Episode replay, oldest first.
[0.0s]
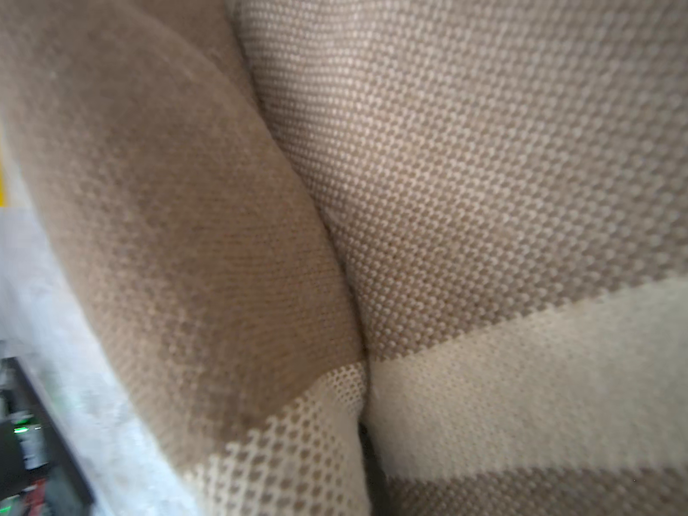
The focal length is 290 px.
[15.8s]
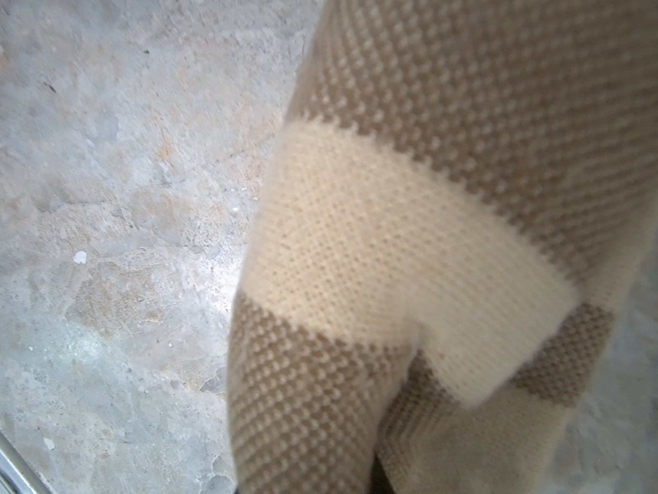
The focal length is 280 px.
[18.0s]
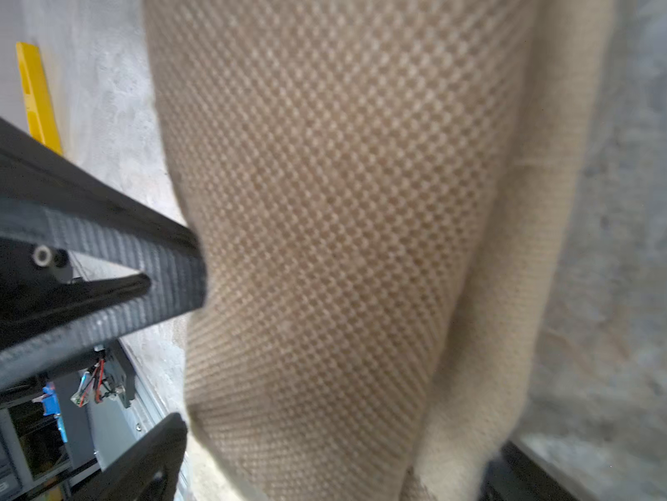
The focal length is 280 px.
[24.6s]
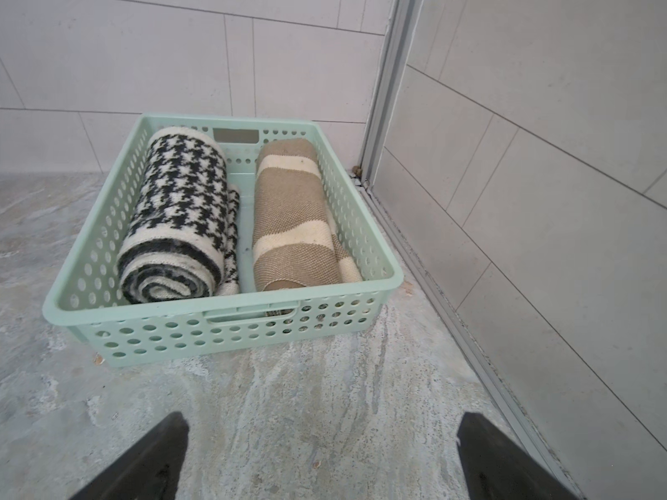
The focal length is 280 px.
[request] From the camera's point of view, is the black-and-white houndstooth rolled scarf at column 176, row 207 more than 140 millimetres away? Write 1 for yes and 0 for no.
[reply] 1
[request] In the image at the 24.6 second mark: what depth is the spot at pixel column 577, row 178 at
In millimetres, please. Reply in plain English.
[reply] About 252 millimetres from the camera.
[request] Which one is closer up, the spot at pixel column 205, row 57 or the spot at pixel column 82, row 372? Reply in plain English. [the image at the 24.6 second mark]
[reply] The closer one is the spot at pixel column 82, row 372.
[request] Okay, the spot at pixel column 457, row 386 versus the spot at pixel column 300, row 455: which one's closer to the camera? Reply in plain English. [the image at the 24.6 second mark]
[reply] The spot at pixel column 300, row 455 is closest.
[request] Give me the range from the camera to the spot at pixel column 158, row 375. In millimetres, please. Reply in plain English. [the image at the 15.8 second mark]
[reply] I'd say 137 millimetres.
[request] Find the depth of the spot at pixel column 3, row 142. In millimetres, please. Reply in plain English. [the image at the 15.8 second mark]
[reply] Estimated at 150 millimetres.
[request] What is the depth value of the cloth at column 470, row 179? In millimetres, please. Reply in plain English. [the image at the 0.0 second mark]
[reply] Around 62 millimetres.
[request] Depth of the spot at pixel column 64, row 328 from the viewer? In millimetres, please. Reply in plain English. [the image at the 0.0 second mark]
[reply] Its depth is about 242 millimetres.
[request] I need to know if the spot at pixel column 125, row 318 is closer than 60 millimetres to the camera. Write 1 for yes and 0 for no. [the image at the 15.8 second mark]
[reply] 0
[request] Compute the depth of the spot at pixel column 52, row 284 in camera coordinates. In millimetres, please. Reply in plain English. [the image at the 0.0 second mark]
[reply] Approximately 250 millimetres.
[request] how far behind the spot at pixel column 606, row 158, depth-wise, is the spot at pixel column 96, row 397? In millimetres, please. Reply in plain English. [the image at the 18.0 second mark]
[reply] 280 millimetres farther.
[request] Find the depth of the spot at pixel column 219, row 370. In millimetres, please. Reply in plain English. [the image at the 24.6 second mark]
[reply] Approximately 241 millimetres.
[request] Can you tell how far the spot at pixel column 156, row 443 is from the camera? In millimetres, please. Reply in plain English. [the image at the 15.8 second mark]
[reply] I'd say 139 millimetres.
